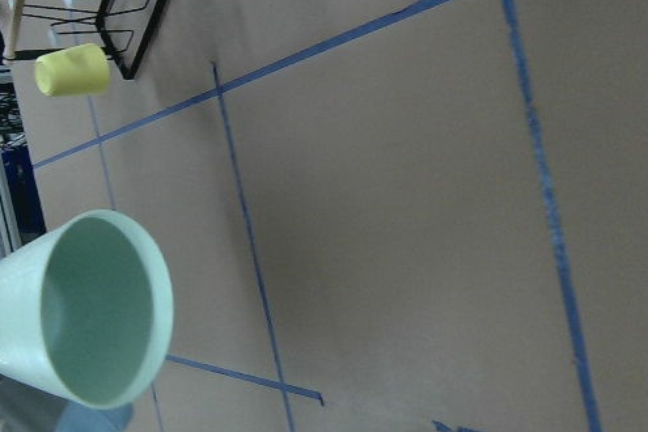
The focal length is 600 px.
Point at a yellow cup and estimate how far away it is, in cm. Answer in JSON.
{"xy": [77, 70], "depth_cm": 84.7}
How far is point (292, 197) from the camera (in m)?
0.72
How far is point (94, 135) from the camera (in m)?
1.13
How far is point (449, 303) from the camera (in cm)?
56.5
